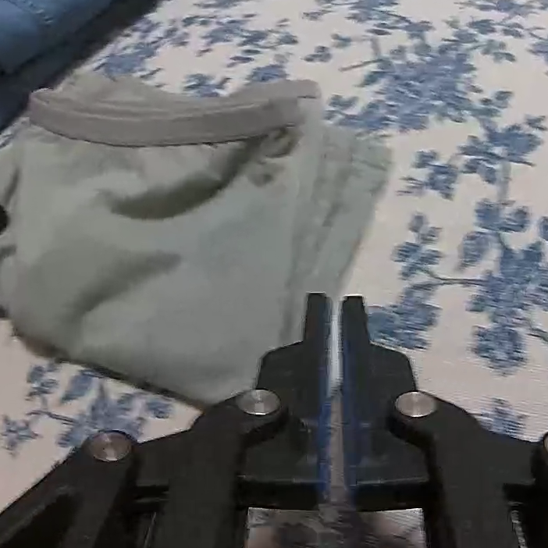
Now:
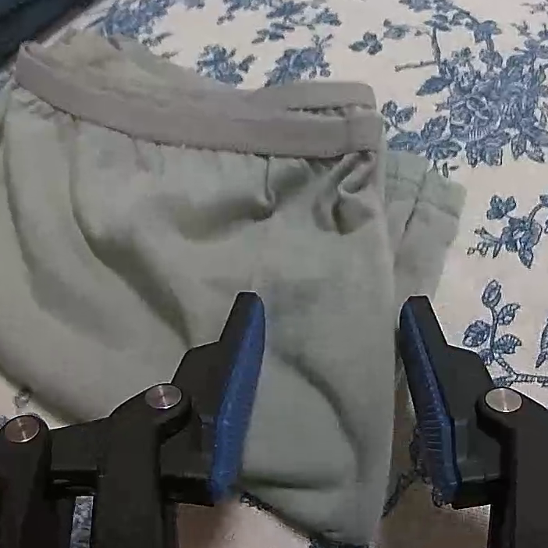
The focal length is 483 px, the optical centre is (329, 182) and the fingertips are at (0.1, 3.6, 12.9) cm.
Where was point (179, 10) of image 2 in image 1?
[166, 50]
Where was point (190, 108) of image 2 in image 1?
[157, 116]
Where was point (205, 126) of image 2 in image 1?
[167, 128]
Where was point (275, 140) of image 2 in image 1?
[218, 130]
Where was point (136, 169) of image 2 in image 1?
[124, 170]
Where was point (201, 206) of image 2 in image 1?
[172, 188]
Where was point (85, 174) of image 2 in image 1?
[88, 179]
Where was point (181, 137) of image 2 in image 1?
[150, 139]
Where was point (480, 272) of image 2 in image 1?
[406, 207]
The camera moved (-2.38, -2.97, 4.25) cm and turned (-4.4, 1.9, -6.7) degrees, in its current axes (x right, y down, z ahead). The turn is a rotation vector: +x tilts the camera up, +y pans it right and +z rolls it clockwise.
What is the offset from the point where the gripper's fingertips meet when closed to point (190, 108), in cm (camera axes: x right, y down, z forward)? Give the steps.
Same point in image 1: (157, 116)
Lens distortion: small
With the camera's turn undone = (157, 116) rotated by (4.4, -1.9, 6.7) degrees = (147, 55)
Shift in y = 55 − 108 = -53 px
Pixels from centre = 55 − 182 = -127 px
Depth = (focal length × move down − pixels from centre × move ahead) / shift = (483 × (-2.97) − (-127) × 4.25) / (-53) = (-1434.51 − (-539.75)) / (-53) = -894.76 / (-53) = 16.9 cm
Right of the camera ≈ -5.0 cm
Down from the camera ≈ -2.7 cm
From the fingertips = (right, down, depth) − fingertips = (-5.0, -2.7, 16.9) − (0.1, 3.6, 12.9) = (-5.1, -6.3, 4.0) cm
Between the fingers? no
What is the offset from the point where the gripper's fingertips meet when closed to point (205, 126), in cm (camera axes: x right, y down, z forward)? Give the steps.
Same point in image 1: (167, 128)
Lens distortion: small
With the camera's turn undone = (167, 128) rotated by (4.4, -1.9, 6.7) degrees = (157, 69)
Shift in y = 69 − 126 = -57 px
Pixels from centre = 69 − 182 = -113 px
Depth = (focal length × move down − pixels from centre × move ahead) / shift = (483 × (-2.97) − (-113) × 4.25) / (-57) = (-1434.51 − (-480.25)) / (-57) = -954.26 / (-57) = 16.7 cm
Right of the camera = (x − centre x) × depth / focal length = (205 − 329) × 16.7 / 483 = -4.3 cm
Down from the camera = (y − centre y) × depth / focal length = (126 − 182) × 16.7 / 483 = -1.9 cm
From the fingertips = (right, down, depth) − fingertips = (-4.3, -1.9, 16.7) − (0.1, 3.6, 12.9) = (-4.4, -5.5, 3.8) cm
Between the fingers? no
